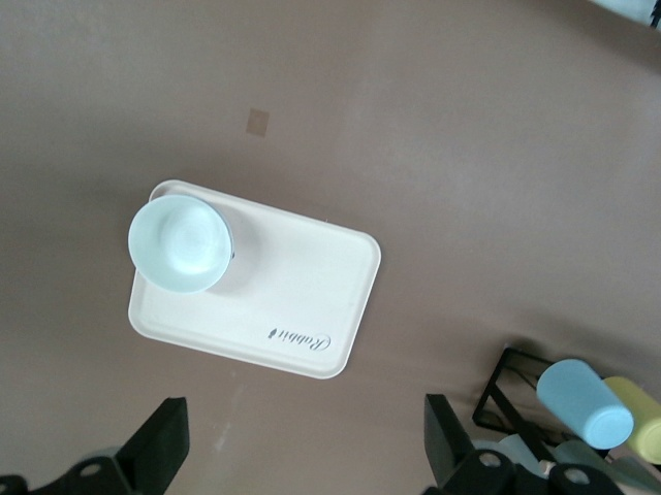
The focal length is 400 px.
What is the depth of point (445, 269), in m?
0.552
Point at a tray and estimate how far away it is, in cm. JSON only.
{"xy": [285, 308], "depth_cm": 55.4}
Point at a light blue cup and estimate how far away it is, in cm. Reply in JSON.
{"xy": [572, 391], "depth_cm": 48.4}
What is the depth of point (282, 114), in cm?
49.3
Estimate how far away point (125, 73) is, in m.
0.474
